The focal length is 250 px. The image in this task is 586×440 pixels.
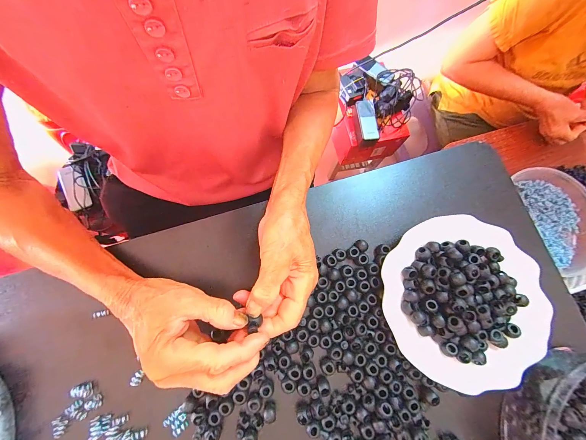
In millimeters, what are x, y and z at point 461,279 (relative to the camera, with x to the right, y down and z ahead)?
(178, 63, 263)

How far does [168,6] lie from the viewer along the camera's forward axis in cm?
16.3

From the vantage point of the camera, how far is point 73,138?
2.211 feet

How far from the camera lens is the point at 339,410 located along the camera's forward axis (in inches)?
10.18

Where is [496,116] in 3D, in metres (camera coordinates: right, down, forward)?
(0.581, -0.295, 0.708)

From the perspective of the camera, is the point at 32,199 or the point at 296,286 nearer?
the point at 296,286

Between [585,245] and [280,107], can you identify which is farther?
[585,245]

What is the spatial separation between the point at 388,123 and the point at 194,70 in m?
0.727

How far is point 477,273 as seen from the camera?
0.887 ft

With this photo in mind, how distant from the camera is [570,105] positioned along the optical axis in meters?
0.524

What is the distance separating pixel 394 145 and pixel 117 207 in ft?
2.750

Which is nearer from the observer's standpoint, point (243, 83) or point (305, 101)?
point (243, 83)

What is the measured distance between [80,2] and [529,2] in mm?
765

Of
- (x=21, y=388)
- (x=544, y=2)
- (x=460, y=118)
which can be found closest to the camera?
(x=21, y=388)

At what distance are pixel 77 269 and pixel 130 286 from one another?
56 millimetres

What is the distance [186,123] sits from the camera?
267 millimetres

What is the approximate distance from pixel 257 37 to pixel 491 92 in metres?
0.660

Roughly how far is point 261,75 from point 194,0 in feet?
0.266

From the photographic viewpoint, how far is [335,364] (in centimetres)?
26.8

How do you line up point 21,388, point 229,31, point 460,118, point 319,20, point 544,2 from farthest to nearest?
point 460,118 → point 544,2 → point 21,388 → point 319,20 → point 229,31

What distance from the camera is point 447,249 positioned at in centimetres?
29.1

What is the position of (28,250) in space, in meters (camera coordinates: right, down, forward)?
(-0.247, 0.028, 0.231)

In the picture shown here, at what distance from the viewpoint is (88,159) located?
667 millimetres
